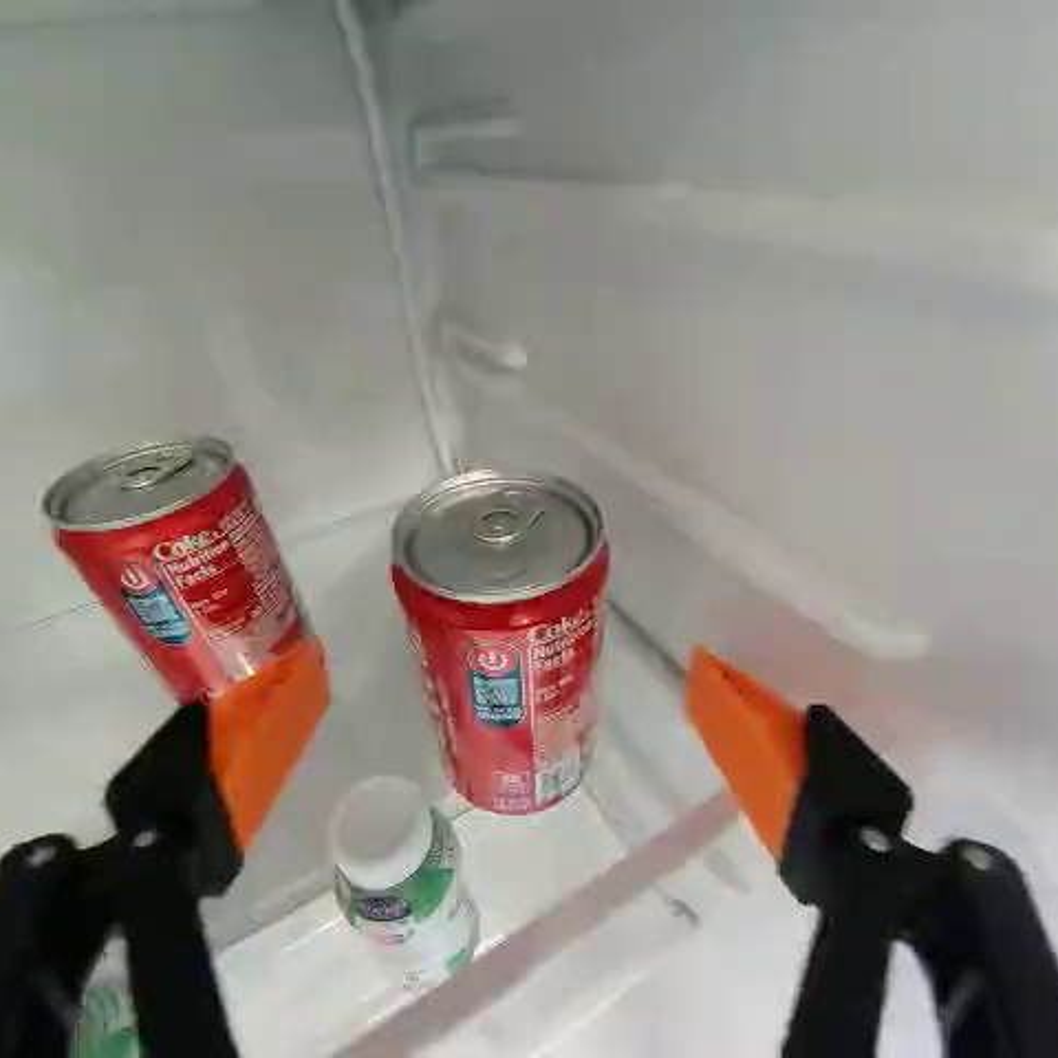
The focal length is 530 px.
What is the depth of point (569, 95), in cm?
15.8
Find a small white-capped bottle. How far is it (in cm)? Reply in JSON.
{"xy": [404, 887], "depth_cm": 20.8}
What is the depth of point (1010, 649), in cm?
11.0
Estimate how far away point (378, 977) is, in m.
0.300
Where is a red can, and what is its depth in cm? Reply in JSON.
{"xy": [503, 640], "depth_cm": 12.0}
